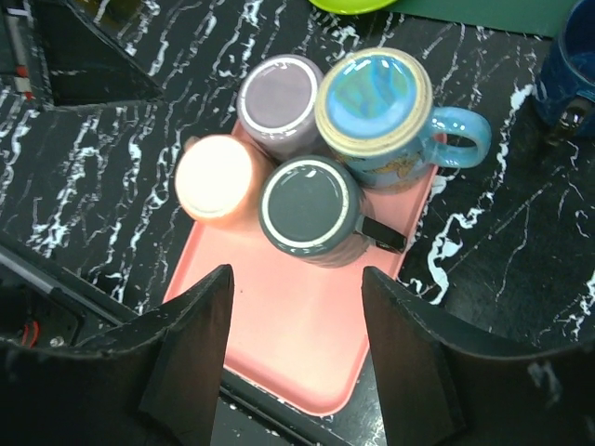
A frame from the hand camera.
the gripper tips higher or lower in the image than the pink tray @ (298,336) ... higher
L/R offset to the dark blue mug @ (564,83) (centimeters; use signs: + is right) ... 19.5
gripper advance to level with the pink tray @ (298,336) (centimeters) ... 6.6
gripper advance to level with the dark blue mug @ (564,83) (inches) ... 6.6
